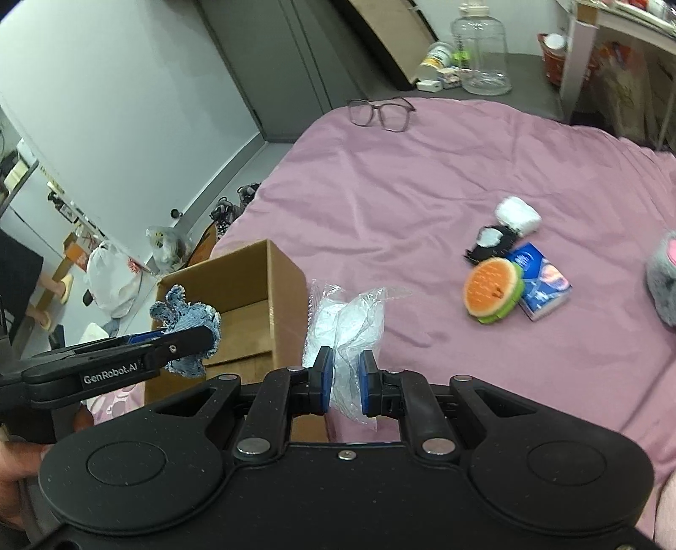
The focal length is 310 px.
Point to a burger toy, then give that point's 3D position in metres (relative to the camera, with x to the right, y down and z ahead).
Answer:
(492,289), at (0.129, 0.009, 0.258)

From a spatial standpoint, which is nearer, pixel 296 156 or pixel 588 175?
pixel 588 175

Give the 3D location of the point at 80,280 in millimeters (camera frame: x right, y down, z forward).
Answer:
(-1691, 10, 1474)

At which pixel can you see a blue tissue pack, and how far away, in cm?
(545, 286), 25.4 cm

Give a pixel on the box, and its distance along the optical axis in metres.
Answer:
[249, 278], 0.335 metres

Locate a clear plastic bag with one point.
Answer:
[346, 320]

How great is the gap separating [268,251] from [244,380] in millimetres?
149

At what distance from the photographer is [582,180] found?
1.058 ft

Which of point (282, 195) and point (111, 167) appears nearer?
point (282, 195)

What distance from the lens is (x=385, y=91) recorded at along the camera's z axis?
0.656m

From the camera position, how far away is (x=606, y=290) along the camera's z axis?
0.801 feet

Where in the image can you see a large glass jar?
(478, 55)

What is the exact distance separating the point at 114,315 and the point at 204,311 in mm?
1328

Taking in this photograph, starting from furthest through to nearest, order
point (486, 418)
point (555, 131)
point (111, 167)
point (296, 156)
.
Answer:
1. point (111, 167)
2. point (296, 156)
3. point (555, 131)
4. point (486, 418)

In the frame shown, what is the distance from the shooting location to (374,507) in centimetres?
4.1

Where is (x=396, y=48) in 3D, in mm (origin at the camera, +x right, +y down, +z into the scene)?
(119, -556, 608)

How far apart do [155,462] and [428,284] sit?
31.1 centimetres

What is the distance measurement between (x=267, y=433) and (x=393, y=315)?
0.877 ft

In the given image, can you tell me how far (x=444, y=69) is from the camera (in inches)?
23.83

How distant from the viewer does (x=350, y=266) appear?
369mm

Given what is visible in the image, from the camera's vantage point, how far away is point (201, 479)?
0.043 metres

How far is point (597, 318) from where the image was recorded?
23.4 centimetres

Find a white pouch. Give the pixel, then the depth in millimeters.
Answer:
[518, 213], 310 millimeters
